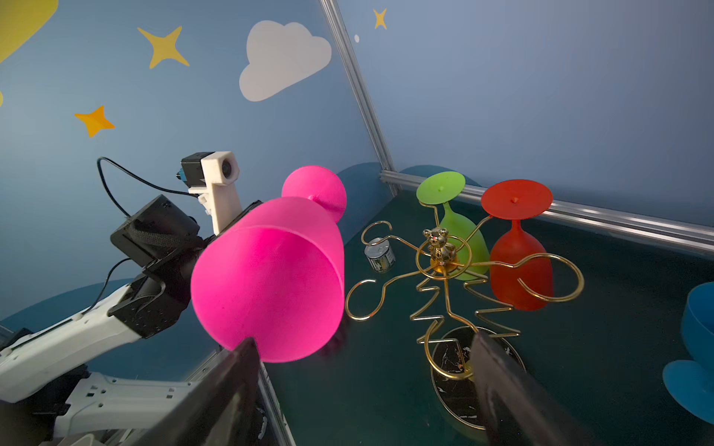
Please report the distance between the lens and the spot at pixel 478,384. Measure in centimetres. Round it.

9 centimetres.

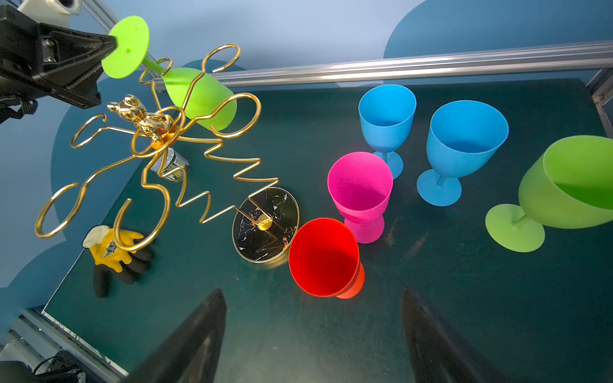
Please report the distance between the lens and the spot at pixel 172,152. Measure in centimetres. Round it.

59 centimetres.

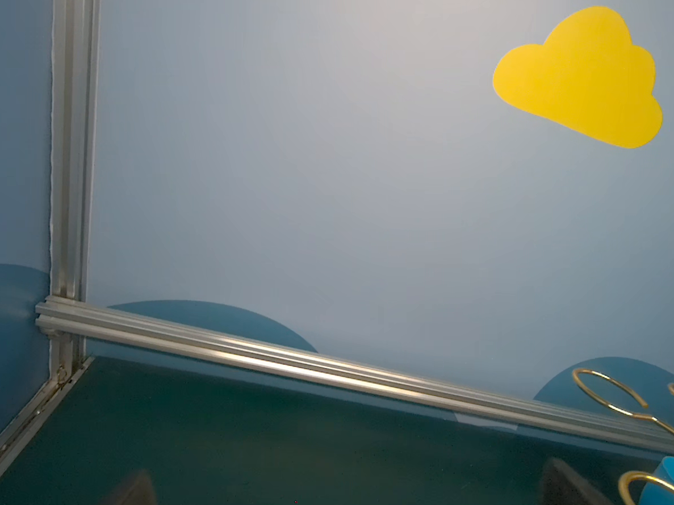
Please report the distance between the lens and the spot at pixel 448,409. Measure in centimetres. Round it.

59 centimetres.

